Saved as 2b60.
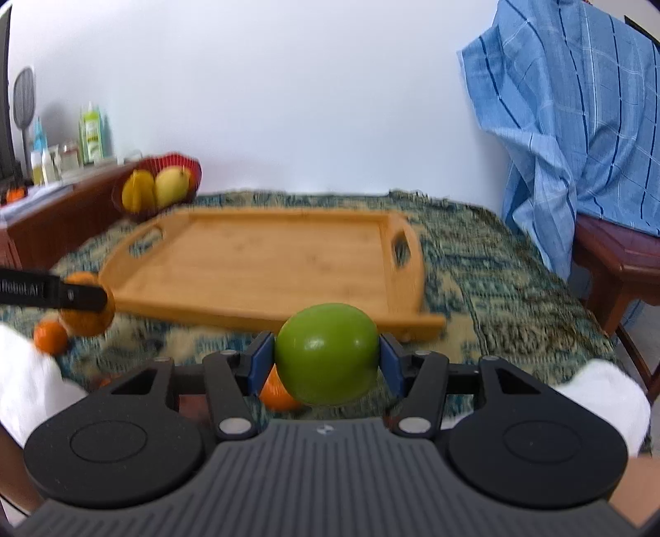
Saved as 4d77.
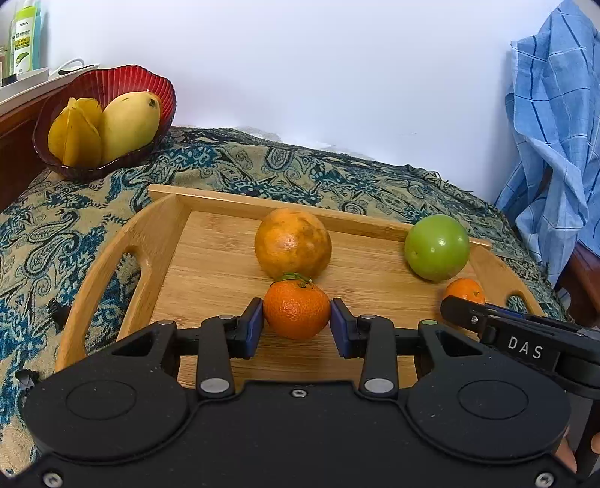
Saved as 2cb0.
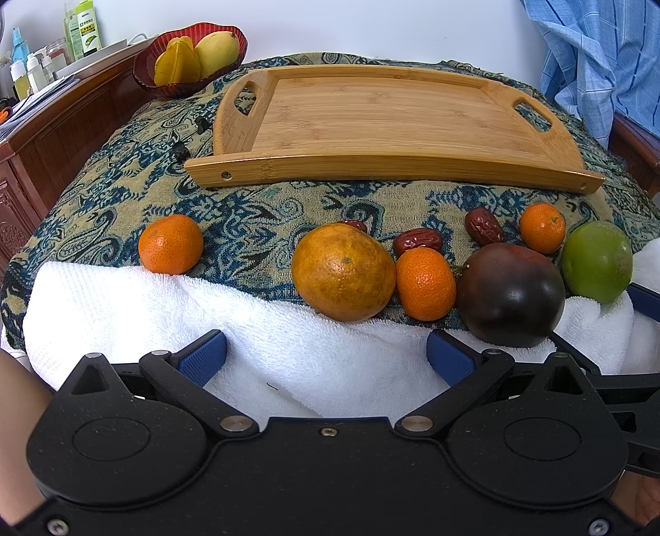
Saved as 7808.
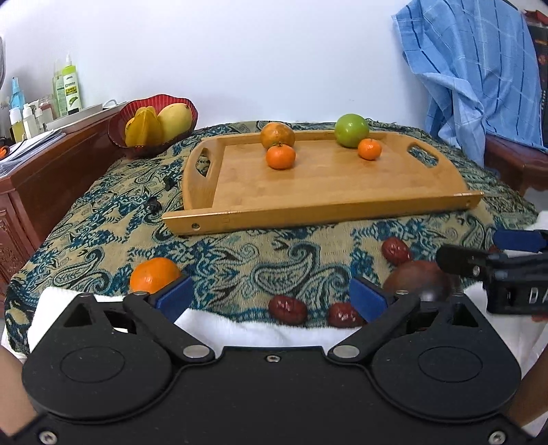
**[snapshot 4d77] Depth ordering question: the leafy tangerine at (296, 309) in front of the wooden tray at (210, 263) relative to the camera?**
Yep

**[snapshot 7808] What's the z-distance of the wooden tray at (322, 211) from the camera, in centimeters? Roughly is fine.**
24 cm

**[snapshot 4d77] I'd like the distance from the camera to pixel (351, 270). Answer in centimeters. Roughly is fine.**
23 cm

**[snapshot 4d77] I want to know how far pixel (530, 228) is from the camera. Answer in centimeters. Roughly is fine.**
47 cm

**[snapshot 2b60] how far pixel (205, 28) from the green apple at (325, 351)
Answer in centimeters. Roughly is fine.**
89 cm

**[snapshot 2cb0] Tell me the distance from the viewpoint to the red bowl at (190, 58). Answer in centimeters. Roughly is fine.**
37 cm

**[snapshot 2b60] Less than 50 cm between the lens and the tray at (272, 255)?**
Yep

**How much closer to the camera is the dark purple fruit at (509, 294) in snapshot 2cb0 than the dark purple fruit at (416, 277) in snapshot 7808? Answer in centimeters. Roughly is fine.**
2 cm

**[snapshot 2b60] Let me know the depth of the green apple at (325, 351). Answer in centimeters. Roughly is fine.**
12 cm

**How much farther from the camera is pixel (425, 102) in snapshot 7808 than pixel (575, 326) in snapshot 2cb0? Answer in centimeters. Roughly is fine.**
60 cm

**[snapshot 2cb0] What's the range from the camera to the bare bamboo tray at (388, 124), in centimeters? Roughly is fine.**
27 cm

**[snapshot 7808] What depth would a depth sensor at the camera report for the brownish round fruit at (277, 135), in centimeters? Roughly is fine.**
36 cm

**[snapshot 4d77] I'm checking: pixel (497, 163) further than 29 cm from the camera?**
Yep

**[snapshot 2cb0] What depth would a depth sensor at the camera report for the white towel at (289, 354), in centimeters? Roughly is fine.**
13 cm

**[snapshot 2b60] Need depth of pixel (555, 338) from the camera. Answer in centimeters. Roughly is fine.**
24 cm

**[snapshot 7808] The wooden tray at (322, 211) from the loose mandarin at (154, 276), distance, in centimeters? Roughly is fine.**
16 cm

